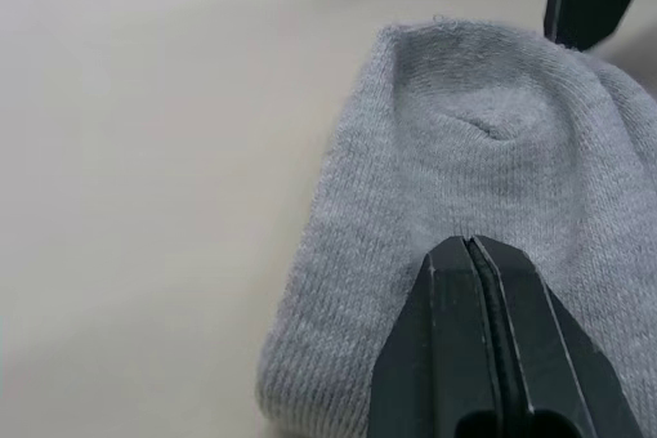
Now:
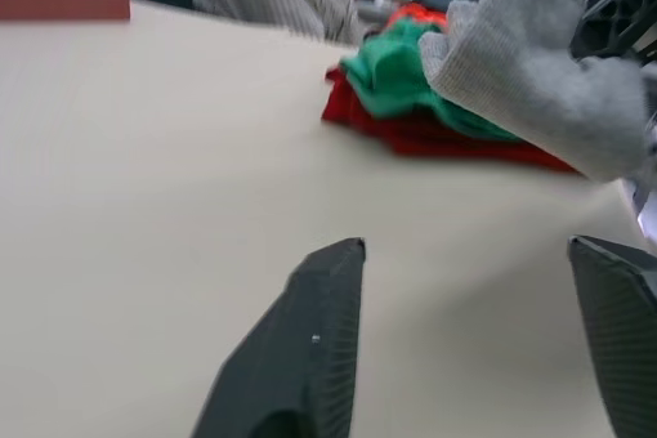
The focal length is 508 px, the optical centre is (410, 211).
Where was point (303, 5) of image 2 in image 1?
out of view
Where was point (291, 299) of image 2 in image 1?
on the gripper
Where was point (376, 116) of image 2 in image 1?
out of view
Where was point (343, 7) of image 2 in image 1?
out of view
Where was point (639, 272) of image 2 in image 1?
on the gripper
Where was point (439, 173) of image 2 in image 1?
out of view
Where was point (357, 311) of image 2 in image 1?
on the gripper
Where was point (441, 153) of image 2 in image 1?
out of view
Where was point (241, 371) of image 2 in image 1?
on the gripper
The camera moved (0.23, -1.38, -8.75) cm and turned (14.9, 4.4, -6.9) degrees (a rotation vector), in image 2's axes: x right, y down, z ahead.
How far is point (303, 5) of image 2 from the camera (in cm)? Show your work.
Match in image 1: out of view, so can't triangulate
Depth by eye ≈ 91.3 cm
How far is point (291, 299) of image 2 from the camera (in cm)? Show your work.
Match in image 1: it moves with the camera, so can't triangulate
Depth by eye ≈ 7.1 cm
